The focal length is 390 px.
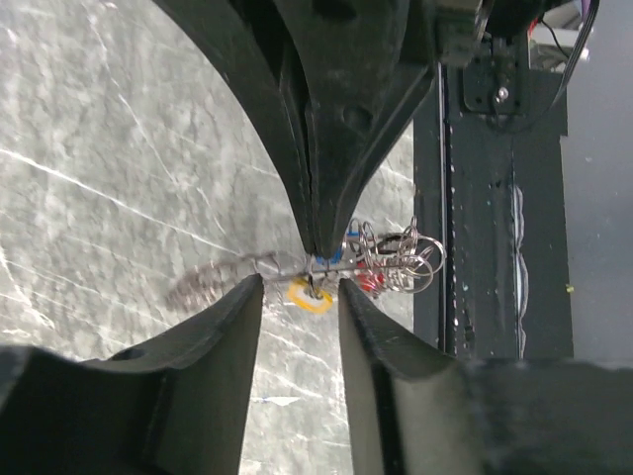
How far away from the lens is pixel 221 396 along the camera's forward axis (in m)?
0.086

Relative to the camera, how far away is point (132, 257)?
0.320 meters

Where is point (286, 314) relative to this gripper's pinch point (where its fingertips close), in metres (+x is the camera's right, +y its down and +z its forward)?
(-0.019, 0.046, 0.183)

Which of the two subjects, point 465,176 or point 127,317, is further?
point 465,176

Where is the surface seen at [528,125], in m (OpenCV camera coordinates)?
(0.209, -0.112, 0.375)

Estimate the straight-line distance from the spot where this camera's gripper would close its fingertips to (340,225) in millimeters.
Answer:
29

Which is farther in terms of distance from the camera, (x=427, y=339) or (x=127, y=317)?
(x=427, y=339)

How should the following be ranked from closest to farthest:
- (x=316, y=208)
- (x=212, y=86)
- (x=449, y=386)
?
(x=449, y=386), (x=316, y=208), (x=212, y=86)

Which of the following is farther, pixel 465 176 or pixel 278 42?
pixel 465 176

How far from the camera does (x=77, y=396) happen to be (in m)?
0.041

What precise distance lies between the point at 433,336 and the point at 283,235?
164 mm

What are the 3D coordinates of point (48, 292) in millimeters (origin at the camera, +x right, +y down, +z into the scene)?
(-215, 42, 310)

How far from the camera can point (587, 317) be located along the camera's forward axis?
36.4cm

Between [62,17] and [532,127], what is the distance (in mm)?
442

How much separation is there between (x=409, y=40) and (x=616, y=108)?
0.414m

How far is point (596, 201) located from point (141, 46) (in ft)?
1.485

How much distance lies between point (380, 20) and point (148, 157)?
12.26 inches

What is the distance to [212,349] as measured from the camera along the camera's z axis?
0.080m

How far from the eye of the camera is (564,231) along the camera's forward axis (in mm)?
369

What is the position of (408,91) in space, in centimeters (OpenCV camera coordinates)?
(2.9, -4.6, 12.0)

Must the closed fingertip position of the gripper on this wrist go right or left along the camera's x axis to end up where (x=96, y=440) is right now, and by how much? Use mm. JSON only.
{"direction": "left", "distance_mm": 20}

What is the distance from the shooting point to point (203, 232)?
1.082 feet

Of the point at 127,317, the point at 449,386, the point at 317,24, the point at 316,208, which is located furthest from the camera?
the point at 127,317

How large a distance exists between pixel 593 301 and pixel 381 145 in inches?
13.41

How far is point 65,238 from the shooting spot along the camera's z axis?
315 millimetres

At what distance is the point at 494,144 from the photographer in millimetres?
370

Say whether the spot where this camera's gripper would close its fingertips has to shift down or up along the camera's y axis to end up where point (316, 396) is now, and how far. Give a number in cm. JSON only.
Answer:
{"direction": "down", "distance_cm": 11.5}
